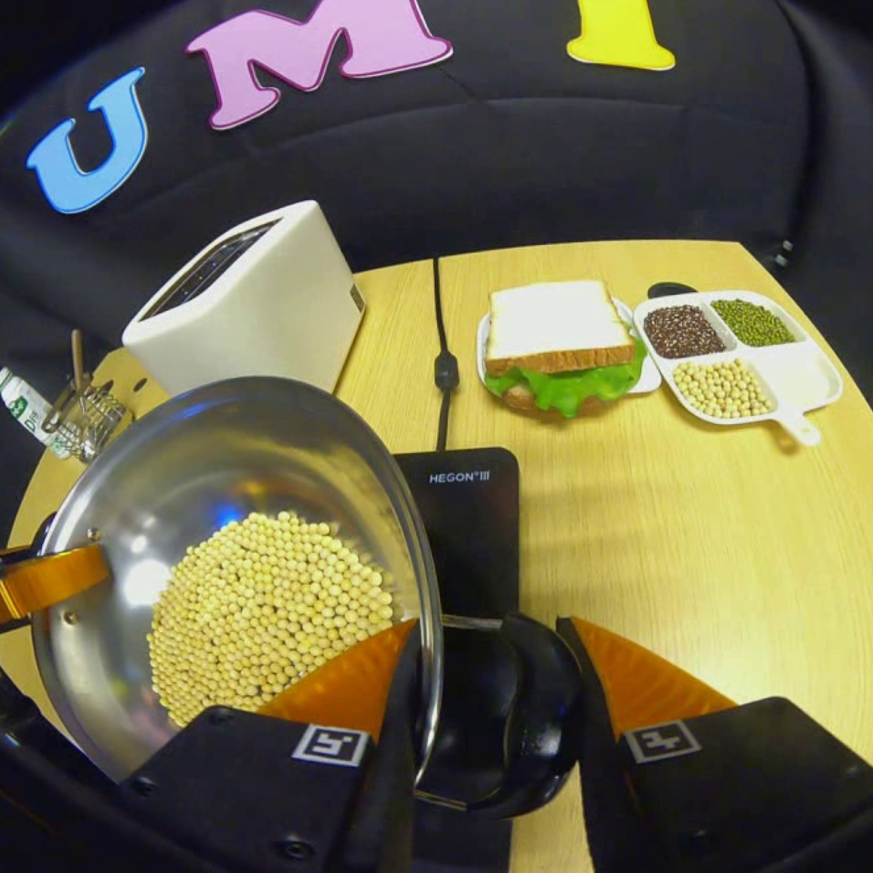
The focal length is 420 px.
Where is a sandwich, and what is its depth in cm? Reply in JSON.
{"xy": [561, 353], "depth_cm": 26.7}
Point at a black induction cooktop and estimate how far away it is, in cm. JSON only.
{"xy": [462, 481], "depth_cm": 22.1}
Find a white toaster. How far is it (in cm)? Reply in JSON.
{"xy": [257, 310], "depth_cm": 25.1}
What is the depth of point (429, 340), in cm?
39.0
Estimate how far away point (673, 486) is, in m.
0.24
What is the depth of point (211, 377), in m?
0.26
